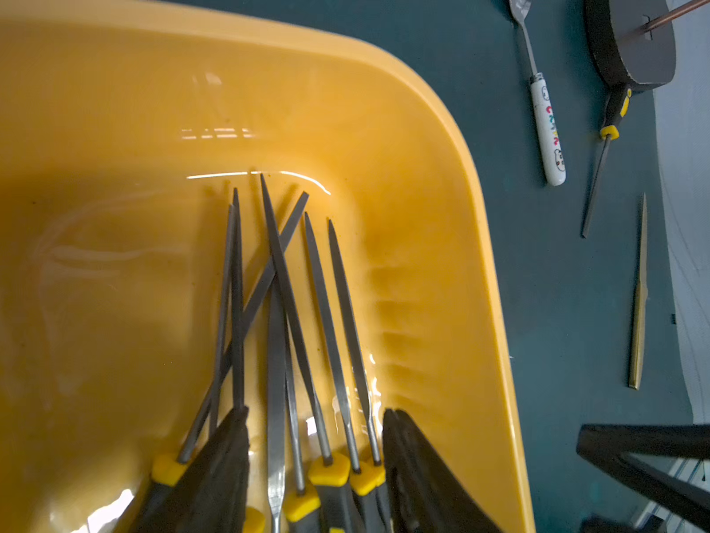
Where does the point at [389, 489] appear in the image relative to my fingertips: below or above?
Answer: Below.
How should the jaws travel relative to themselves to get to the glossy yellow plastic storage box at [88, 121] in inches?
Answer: 2.5 inches left, then 3.3 inches up, then 1.0 inches forward.
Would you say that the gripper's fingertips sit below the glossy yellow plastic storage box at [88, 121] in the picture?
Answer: Yes.
